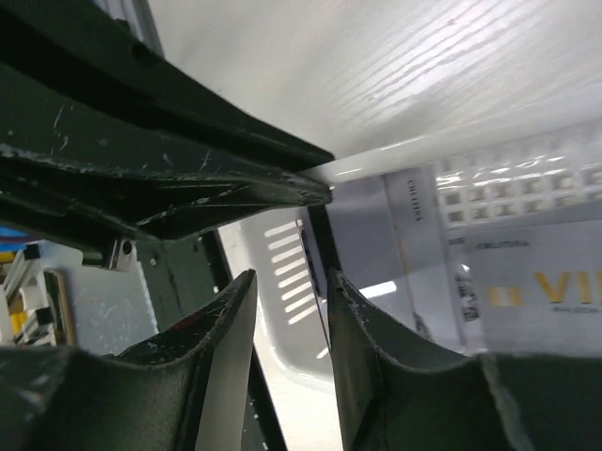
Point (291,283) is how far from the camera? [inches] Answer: 7.5 in
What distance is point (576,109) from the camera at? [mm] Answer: 128 mm
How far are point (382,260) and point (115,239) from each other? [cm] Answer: 12.3 cm
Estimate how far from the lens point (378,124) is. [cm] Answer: 18.5 cm
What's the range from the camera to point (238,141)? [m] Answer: 0.135 m
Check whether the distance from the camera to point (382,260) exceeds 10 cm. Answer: yes
